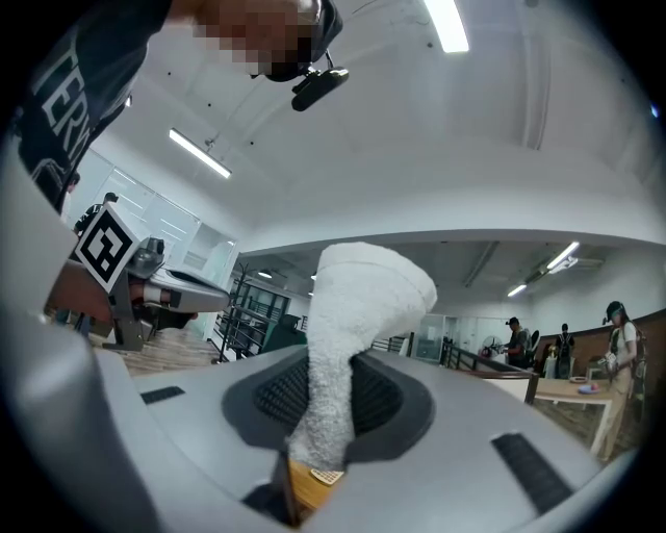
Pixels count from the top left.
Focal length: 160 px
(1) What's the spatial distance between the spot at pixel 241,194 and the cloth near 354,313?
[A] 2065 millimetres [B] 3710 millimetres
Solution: B
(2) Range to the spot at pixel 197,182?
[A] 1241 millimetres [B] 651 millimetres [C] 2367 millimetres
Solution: C
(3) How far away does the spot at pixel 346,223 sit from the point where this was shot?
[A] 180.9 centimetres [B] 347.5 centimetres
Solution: A
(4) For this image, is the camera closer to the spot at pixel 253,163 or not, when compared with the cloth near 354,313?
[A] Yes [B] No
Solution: B
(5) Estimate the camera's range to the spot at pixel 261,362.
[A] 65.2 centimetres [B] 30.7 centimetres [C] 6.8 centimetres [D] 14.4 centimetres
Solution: C
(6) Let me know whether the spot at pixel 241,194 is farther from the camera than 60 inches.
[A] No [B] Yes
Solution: B
